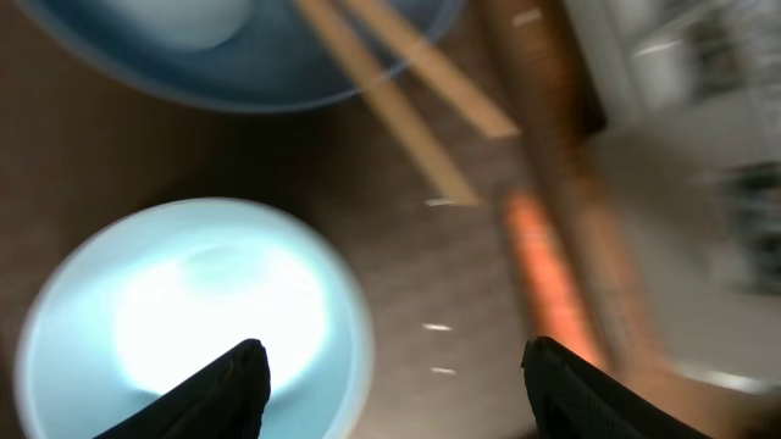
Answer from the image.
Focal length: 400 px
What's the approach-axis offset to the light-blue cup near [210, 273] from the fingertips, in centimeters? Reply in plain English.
Ignoring sideways offset, the light-blue cup near [210, 273] is ahead of the fingertips along the gripper's pointing direction by 8.9 cm.

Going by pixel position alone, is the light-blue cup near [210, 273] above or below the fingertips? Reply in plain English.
In the picture, the light-blue cup near [210, 273] is above the fingertips.

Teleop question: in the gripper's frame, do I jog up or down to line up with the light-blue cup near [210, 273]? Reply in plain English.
To aim directly at the light-blue cup near [210, 273], the end effector must shift, in its own frame, down.

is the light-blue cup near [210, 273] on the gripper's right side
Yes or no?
no

